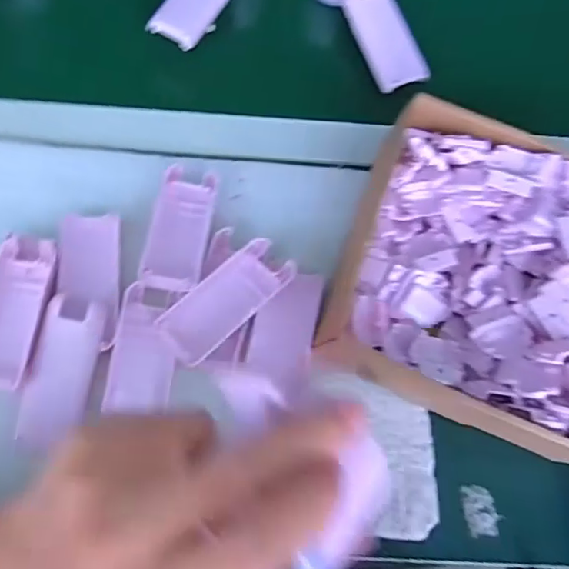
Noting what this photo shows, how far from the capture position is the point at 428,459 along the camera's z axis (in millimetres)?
404

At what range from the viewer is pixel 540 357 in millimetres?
382

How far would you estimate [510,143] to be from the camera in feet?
1.354

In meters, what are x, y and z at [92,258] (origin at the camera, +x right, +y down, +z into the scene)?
(-0.143, -0.020, 0.386)

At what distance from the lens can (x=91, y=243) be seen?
0.389 metres

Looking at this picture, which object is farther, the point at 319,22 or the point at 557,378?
the point at 319,22

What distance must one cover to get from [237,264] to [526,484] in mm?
252

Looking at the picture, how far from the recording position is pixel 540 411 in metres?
0.363

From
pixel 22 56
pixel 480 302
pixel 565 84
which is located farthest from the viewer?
pixel 565 84

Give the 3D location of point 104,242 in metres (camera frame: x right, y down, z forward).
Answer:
(-0.136, -0.032, 0.392)

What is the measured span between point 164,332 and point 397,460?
18.6cm

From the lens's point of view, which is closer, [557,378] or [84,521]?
[84,521]

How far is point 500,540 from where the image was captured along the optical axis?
1.329 feet

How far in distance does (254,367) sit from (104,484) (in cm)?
21.3

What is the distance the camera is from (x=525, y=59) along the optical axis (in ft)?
3.728

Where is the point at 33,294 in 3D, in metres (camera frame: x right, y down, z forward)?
(-0.177, 0.007, 0.362)

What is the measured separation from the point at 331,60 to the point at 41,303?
0.395 metres

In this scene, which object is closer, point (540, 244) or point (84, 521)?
point (84, 521)

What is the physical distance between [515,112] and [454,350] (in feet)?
3.110

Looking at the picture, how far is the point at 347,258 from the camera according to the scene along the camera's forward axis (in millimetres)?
412

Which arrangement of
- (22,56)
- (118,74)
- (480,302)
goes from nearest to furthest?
(480,302)
(22,56)
(118,74)

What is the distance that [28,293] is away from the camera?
0.362 m

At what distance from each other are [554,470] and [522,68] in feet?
3.244
